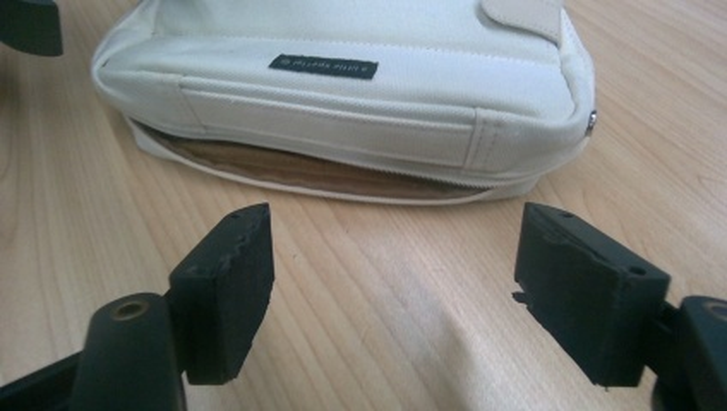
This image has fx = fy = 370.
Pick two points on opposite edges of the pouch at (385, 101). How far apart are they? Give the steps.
Real size ≈ 19.9 cm
Edge pixels: (108, 101), (594, 101)
Size in pixels = 594 - 108 = 486 px
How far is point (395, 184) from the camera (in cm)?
17.0
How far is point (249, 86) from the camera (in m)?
0.142
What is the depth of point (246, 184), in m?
0.180
